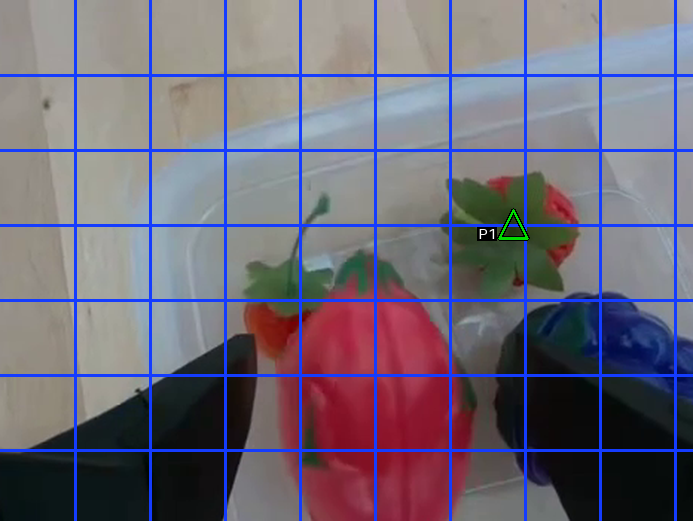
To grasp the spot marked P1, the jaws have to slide right.
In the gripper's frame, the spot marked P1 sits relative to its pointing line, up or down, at 1 inch up.
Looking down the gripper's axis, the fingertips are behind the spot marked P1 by 1 inch.
